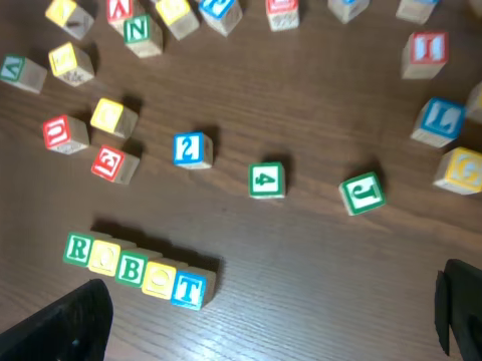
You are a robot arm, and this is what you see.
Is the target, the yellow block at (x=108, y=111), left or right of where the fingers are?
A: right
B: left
B
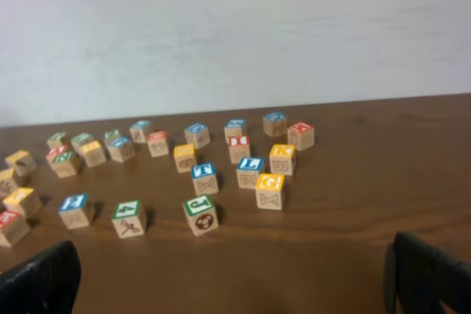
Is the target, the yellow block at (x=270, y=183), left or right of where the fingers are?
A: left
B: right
B
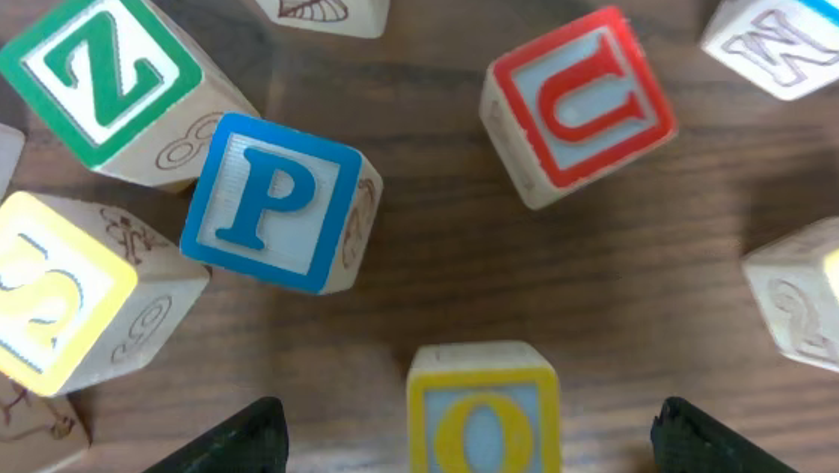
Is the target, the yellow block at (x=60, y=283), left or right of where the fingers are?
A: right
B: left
B
